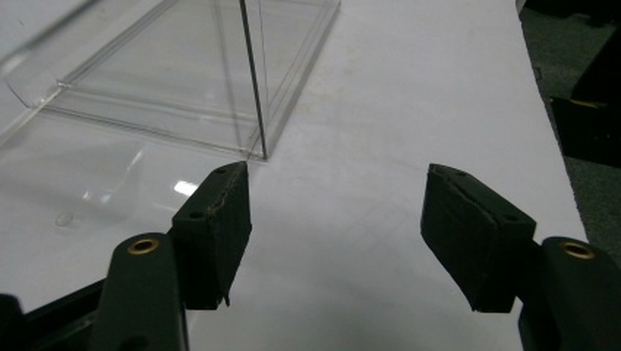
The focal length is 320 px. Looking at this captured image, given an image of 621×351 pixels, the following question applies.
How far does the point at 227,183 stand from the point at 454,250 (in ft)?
0.203

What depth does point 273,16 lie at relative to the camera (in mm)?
269

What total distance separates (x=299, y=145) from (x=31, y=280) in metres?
0.133

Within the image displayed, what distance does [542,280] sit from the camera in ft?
0.203

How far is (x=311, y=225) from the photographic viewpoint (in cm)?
14.7

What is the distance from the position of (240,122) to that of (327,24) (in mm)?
131

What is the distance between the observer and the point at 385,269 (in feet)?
0.439

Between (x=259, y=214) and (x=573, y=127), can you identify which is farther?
(x=573, y=127)

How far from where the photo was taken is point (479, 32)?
0.258 m

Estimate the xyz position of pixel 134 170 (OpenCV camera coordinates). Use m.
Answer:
(-0.093, -0.003, 0.167)

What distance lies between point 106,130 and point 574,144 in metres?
1.516

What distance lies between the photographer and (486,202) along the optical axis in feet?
0.246

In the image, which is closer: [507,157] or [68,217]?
[68,217]

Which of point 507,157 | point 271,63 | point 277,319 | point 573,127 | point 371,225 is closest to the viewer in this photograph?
point 277,319

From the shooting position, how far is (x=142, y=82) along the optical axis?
0.701 feet

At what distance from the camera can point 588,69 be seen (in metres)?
1.293

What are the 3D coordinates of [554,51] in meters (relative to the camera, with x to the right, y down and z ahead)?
(1.228, -0.620, 1.587)
